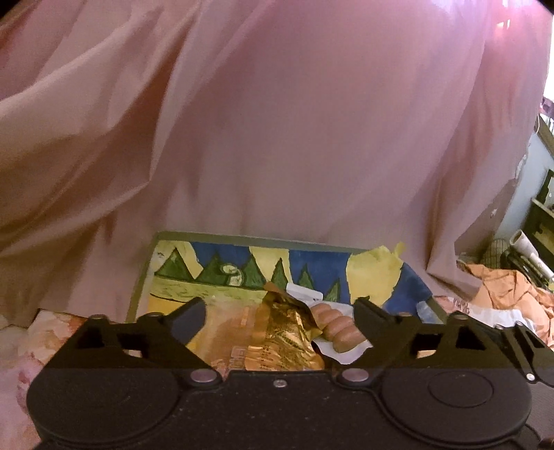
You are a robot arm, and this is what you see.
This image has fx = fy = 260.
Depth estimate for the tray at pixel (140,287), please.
Approximately 8.7 in.
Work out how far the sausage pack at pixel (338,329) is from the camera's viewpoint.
Approximately 8.3 in.
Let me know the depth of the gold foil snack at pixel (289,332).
Approximately 6.9 in.
